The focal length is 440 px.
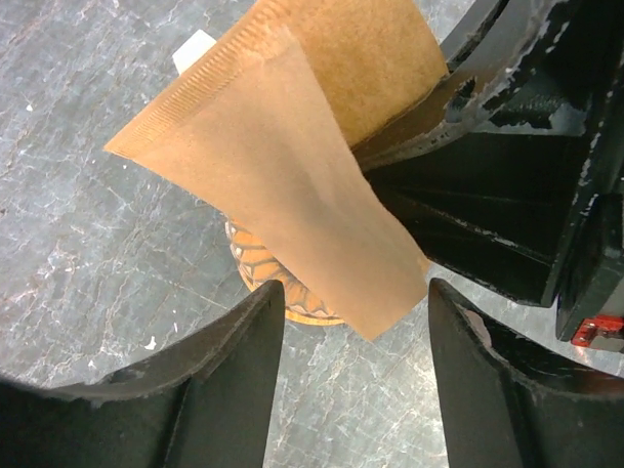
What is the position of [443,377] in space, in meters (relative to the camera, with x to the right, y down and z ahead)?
(0.037, 0.040, 0.121)

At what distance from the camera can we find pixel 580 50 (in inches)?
2.29

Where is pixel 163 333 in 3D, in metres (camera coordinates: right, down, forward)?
(-0.120, 0.081, 0.378)

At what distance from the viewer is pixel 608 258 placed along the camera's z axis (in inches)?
2.70

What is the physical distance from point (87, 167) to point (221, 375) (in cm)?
37.3

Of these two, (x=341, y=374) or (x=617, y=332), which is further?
(x=341, y=374)

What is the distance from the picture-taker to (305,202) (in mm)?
127

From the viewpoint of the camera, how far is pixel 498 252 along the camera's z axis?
11.0 centimetres

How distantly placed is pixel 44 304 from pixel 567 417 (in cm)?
41.0

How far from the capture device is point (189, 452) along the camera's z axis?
70 millimetres

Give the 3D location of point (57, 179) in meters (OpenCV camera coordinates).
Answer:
(-0.214, -0.046, 0.400)

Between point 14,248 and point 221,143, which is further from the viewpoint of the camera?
point 14,248

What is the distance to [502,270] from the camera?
11.1cm

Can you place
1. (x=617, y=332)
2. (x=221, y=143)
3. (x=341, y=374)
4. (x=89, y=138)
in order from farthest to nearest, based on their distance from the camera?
(x=89, y=138) → (x=341, y=374) → (x=221, y=143) → (x=617, y=332)

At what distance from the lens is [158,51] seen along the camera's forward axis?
0.432 meters

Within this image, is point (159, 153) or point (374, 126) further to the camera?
point (159, 153)

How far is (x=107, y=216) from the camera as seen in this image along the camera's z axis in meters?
0.396

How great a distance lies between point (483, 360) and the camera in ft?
0.267

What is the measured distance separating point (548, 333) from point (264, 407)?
14.41 inches

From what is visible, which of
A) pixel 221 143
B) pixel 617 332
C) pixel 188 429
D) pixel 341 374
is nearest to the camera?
pixel 188 429

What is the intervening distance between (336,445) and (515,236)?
0.321 meters

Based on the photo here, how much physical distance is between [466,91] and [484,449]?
6.8 centimetres

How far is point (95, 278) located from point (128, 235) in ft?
0.141
